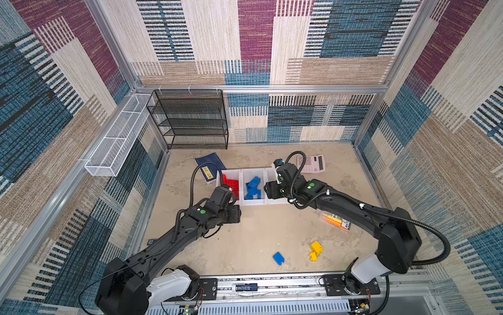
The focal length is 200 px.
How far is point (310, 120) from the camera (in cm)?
115.1
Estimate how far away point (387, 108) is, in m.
0.978
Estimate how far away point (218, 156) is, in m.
1.172
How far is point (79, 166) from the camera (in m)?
0.628
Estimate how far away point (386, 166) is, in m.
1.001
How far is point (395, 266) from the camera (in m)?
0.457
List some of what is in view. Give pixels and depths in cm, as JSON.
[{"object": "yellow lego large brick", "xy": [317, 248], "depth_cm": 81.5}, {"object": "black wire shelf rack", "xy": [187, 118], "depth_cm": 111.4}, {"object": "white wire mesh basket", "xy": [106, 160], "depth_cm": 71.0}]
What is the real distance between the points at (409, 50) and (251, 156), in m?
0.861
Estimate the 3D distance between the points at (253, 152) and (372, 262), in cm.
80.3
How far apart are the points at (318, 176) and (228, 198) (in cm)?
58.4
